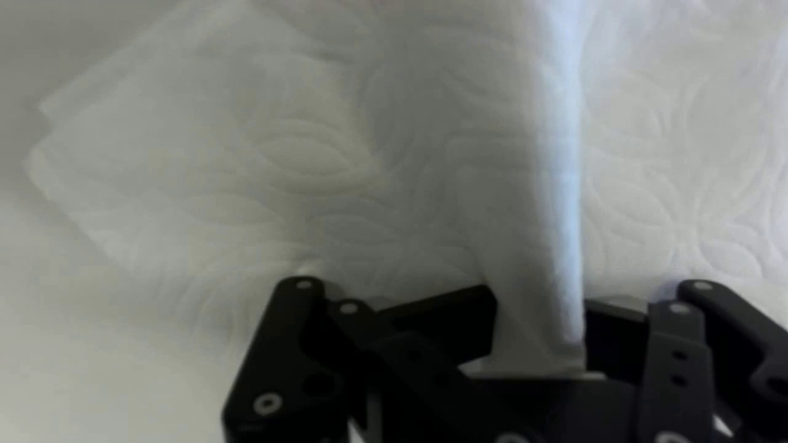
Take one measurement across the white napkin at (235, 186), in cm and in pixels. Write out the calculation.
True size ~ 15.0 cm
Edges: (39, 186), (578, 186)
Apparent size = 578 - 39 = 539 px
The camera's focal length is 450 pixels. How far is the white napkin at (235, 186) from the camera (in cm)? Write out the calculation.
Distance from the camera = focal length * true size / apparent size = 450 * 15.0 / 539 = 12.5 cm
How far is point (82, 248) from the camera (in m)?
0.135
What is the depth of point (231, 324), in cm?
14.2
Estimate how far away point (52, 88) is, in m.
0.117
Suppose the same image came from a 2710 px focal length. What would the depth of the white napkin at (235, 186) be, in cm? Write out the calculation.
Distance from the camera = focal length * true size / apparent size = 2710 * 15.0 / 539 = 75.4 cm
